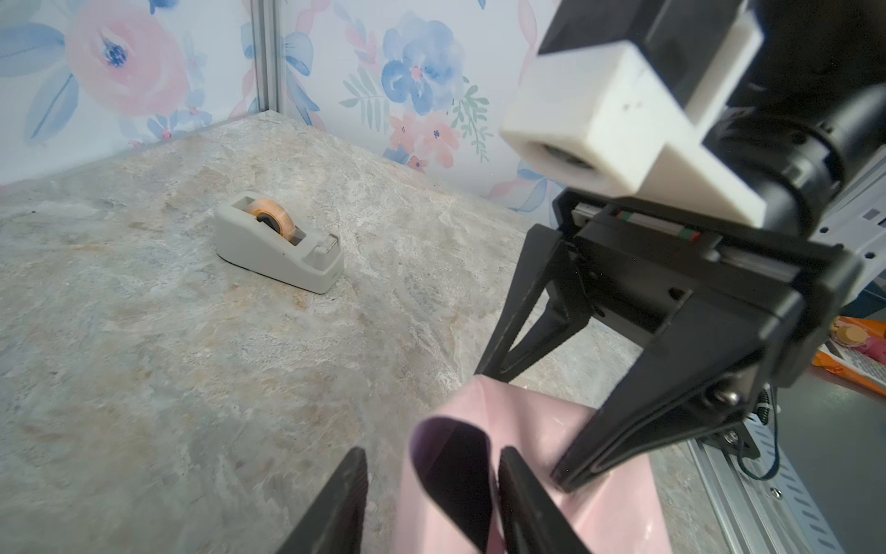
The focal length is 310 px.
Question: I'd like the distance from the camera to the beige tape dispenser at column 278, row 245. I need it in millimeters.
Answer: 297 millimeters

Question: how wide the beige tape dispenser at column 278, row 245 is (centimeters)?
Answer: 6.3 centimeters

